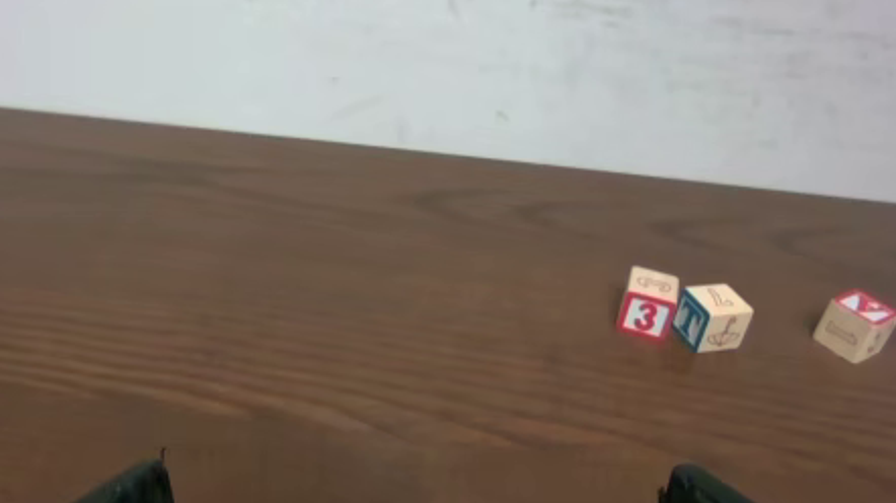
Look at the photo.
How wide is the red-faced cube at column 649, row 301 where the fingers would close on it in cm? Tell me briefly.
Something like 2.8 cm.

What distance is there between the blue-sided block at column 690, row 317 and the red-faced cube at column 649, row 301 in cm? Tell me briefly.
It's about 2.6 cm.

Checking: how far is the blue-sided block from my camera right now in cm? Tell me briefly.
Roughly 38.7 cm.

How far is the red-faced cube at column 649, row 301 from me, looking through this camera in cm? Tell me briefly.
38.5 cm or so.

